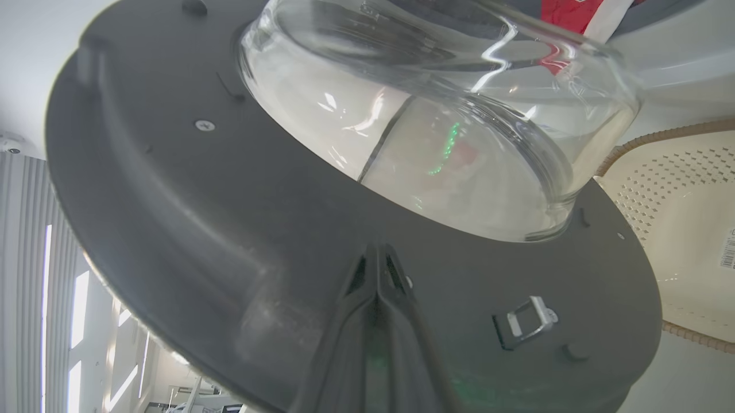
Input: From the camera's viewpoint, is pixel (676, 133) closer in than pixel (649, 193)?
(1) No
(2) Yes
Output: 2
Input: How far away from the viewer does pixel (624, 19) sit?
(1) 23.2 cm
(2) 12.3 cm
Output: 1
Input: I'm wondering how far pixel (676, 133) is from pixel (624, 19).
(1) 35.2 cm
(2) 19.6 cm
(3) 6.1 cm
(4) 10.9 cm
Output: 2
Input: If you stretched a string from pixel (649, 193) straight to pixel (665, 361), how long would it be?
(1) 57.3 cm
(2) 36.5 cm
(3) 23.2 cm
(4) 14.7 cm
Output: 3
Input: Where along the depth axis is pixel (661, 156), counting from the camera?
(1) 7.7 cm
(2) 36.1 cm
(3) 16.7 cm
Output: 2
